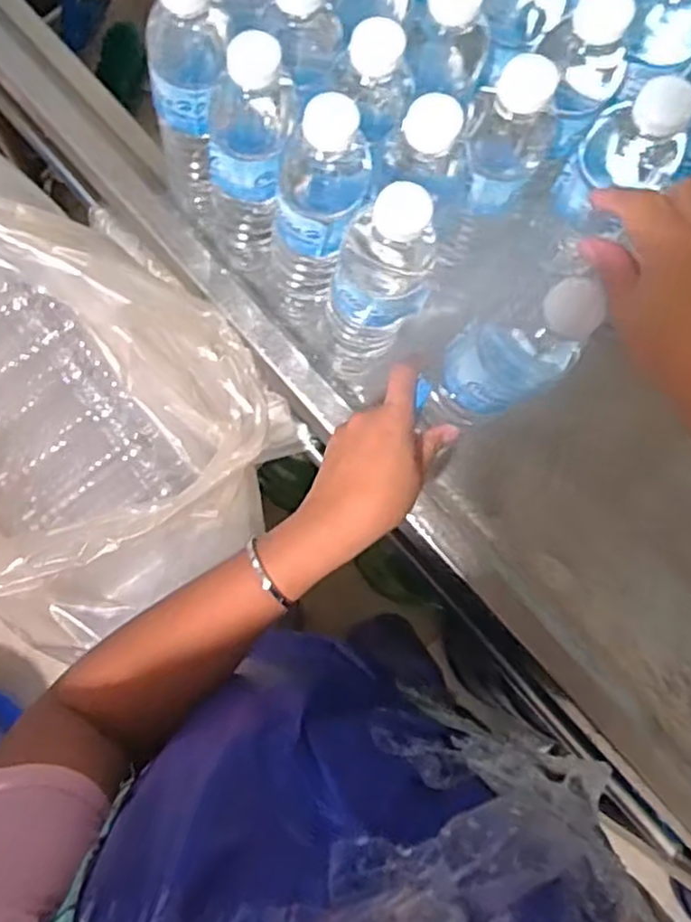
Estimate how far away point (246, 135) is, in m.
0.477
